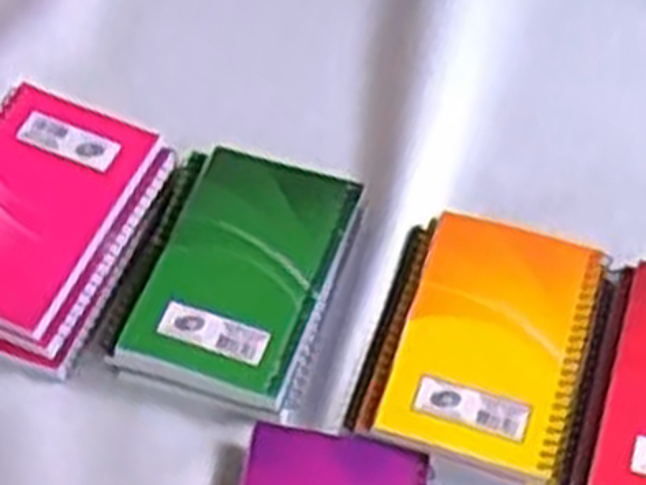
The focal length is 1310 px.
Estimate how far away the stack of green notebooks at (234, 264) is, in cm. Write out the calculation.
Opposite edges: (276, 160), (196, 393)
Physical size ≈ 11.8 cm
Size in pixels = √((276 - 196)² + (393 - 160)²) = 246 px
Distance from the camera = focal length · physical size / size in pixels = 1310 · 11.8 / 246 = 62.8 cm
